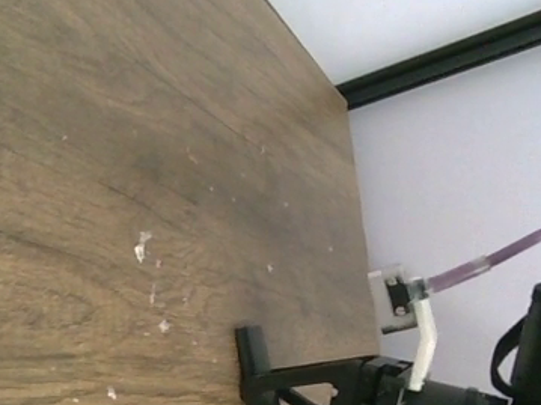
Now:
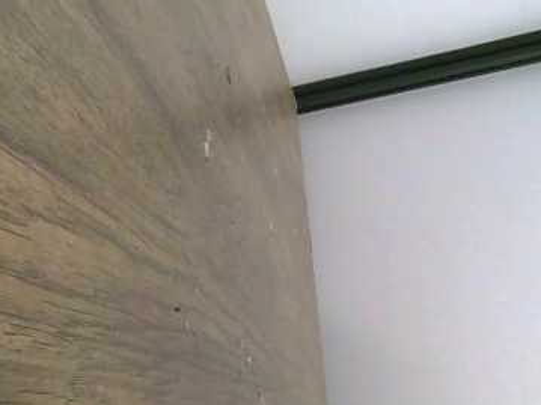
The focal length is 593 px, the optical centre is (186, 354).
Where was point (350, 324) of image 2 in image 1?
hidden
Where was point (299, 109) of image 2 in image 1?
[349, 105]
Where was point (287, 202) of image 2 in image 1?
[307, 227]
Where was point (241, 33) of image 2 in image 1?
[219, 94]
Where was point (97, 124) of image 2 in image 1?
out of view
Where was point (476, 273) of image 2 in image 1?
out of view
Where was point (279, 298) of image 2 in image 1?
[281, 337]
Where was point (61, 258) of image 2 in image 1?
out of view
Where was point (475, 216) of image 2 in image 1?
out of view
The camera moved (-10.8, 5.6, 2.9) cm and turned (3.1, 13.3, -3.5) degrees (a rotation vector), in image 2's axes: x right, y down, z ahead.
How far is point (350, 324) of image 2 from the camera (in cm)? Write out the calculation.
Same point in image 1: hidden, so can't triangulate
Depth: about 78.5 cm
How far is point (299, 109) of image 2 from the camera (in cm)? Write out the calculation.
Same point in image 1: (349, 105)
Lens distortion: small
With the camera's turn undone = (349, 105) rotated by (-3.1, -13.3, 3.5) degrees = (219, 156)
Parallax in x = 219 - 299 = -80 px
Pixels from centre = 219 - 186 = 33 px
Depth = (focal length * move right - pixels from centre * move ahead) / parallax = (593 * (-10.8) - 33 * 2.9) / (-80) = (-6404.4 - 95.7) / (-80) = -6500.1 / (-80) = 81.3 cm
